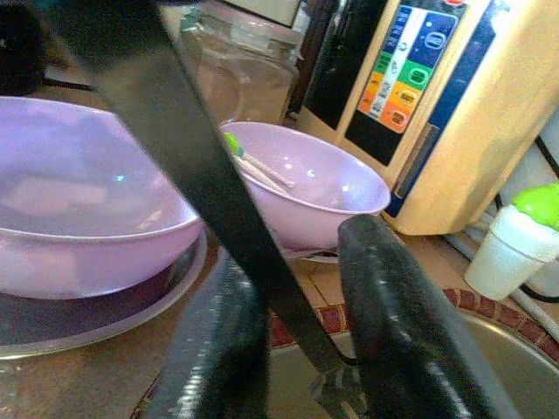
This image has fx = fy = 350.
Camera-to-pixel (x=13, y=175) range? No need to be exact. 0.19 meters.
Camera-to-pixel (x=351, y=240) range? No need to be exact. 0.08 meters.
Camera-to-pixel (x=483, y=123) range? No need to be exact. 0.28 meters.
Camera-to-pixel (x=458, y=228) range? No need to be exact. 0.36 meters.
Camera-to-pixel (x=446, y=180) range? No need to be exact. 0.30 meters.
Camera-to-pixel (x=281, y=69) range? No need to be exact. 0.37 meters.
